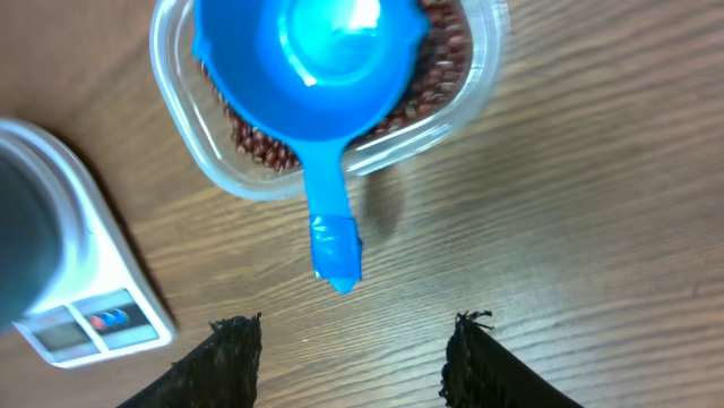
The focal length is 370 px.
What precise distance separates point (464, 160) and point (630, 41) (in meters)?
0.106

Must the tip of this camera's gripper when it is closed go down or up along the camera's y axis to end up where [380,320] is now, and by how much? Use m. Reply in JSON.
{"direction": "down", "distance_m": 0.054}

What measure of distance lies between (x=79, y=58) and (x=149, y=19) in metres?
0.071

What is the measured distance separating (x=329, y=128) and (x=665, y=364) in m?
0.266

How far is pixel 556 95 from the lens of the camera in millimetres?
211

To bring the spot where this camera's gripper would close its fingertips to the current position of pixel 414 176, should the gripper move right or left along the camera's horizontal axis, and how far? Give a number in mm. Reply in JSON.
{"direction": "right", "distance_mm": 37}

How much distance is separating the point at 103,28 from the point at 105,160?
99mm

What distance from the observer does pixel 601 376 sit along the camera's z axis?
25.1 cm

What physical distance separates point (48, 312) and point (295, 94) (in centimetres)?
33.1

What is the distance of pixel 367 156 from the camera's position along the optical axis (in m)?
0.176

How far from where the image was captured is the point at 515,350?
0.853 ft

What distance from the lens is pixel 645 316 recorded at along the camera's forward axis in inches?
9.18

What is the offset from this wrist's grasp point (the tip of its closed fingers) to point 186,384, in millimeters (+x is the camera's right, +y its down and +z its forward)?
(-28, -5, -36)

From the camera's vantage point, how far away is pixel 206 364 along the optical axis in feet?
0.216

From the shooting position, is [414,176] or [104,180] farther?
[104,180]

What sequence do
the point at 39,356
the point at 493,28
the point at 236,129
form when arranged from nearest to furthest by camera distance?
the point at 493,28, the point at 236,129, the point at 39,356

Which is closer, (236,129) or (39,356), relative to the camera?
(236,129)

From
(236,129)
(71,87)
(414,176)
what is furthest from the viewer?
(71,87)

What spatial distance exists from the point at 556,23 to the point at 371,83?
0.118m

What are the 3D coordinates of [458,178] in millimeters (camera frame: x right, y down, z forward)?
(64, -15, 236)

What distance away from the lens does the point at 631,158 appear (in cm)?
21.1

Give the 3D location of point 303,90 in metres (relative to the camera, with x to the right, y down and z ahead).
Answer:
(-0.027, -0.054, 0.177)

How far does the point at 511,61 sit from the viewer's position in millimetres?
211

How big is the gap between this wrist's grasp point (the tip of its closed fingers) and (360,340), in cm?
20.5

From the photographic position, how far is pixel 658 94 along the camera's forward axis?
0.200 metres

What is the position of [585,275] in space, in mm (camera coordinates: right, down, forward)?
(146, 47, 235)
